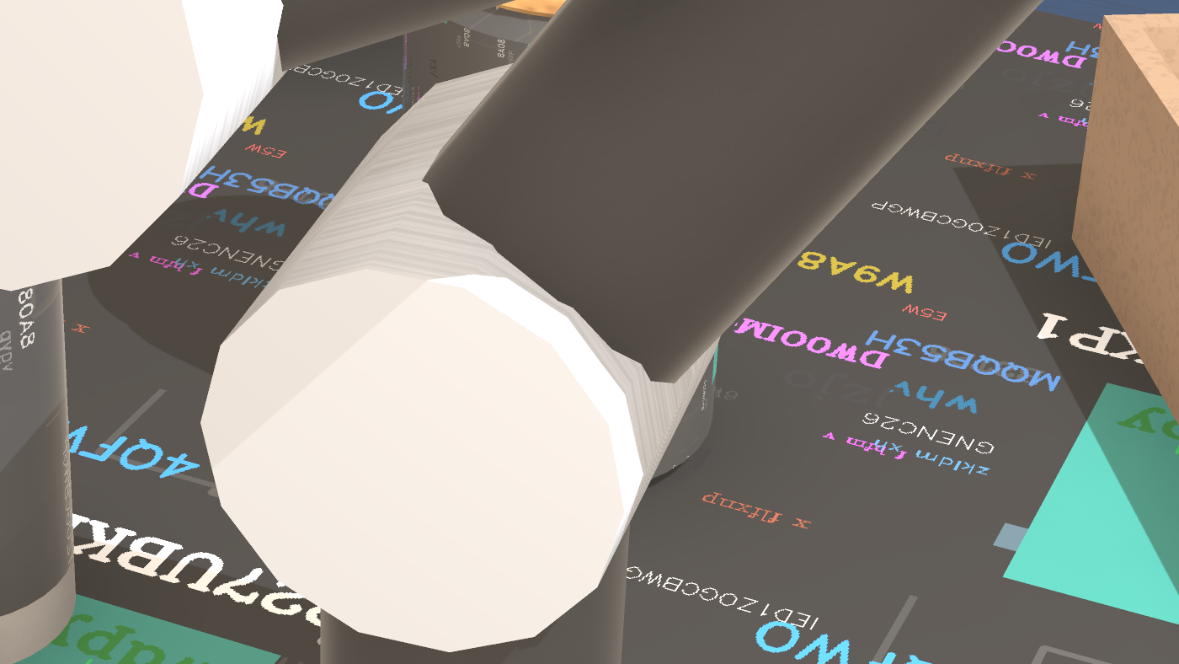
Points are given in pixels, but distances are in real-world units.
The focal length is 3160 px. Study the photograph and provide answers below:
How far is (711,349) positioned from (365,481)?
0.281ft

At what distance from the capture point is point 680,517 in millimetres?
823

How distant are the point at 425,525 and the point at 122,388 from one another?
1.025 feet

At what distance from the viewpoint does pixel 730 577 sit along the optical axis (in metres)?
0.801

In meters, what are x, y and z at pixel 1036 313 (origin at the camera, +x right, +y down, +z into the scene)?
(0.131, -0.006, 0.923)

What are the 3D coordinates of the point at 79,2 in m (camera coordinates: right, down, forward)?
(-0.072, -0.046, 0.443)

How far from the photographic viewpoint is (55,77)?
0.450 metres

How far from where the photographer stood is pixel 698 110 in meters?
0.527

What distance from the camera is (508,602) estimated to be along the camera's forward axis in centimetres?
57.2

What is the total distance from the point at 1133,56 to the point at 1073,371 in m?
0.092

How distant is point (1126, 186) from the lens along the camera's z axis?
35.83 inches

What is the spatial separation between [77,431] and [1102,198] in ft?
1.013

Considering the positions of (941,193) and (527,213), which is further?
(941,193)

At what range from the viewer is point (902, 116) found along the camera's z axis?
530 mm

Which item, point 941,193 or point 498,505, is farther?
point 941,193

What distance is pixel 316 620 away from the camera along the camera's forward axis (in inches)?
30.61

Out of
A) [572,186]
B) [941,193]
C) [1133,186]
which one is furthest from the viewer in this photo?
[941,193]

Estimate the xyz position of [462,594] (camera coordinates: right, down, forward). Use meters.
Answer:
(-0.023, 0.048, 0.574)

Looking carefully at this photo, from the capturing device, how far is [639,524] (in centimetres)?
82.0

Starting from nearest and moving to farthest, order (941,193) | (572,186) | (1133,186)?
(572,186), (1133,186), (941,193)

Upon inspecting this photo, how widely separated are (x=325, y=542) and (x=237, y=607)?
0.209 m

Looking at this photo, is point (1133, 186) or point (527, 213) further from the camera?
point (1133, 186)

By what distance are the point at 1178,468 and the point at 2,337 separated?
0.327 metres
